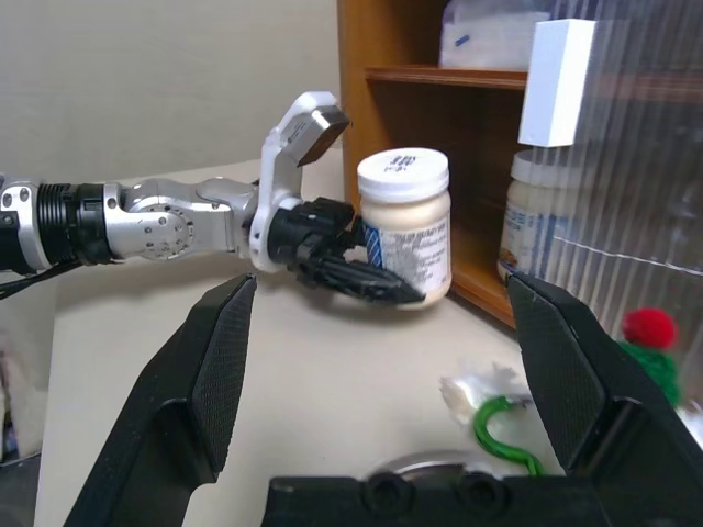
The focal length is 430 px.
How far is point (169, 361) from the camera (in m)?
0.073
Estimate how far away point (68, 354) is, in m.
0.299
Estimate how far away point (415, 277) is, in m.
0.282
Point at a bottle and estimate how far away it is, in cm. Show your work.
Position in the image: (403, 181)
Endpoints: (364, 230), (449, 226)
Span in pixels = √((449 - 364)² + (230 - 226)²) = 85 px
True span ≈ 5.4 cm
Depth = focal length × true span / span in pixels = 430 × 5.4 / 85 = 27.3 cm
